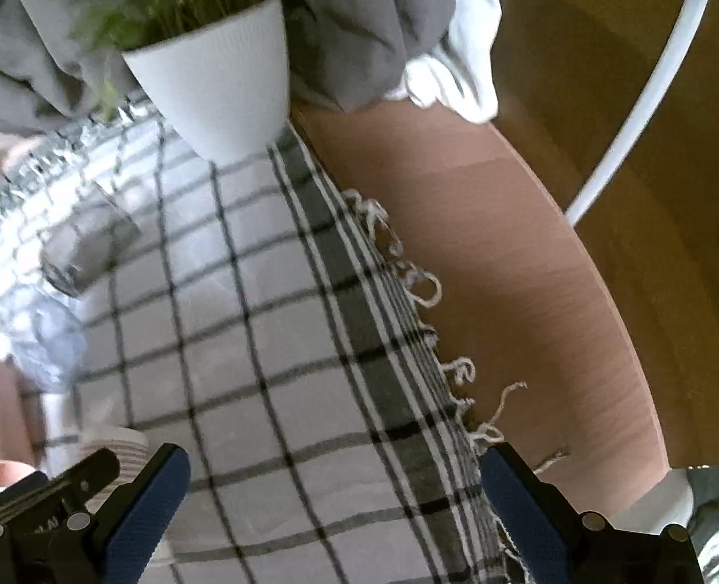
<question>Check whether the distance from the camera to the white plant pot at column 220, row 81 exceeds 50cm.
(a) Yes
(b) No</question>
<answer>b</answer>
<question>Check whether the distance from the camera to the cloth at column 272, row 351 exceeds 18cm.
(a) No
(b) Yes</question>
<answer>b</answer>
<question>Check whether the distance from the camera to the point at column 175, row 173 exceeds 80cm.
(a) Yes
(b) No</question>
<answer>b</answer>
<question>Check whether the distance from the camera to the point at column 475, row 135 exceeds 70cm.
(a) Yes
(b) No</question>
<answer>b</answer>
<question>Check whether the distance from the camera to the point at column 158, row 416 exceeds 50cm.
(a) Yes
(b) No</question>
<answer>b</answer>
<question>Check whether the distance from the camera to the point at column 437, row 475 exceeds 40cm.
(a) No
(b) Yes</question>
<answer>a</answer>
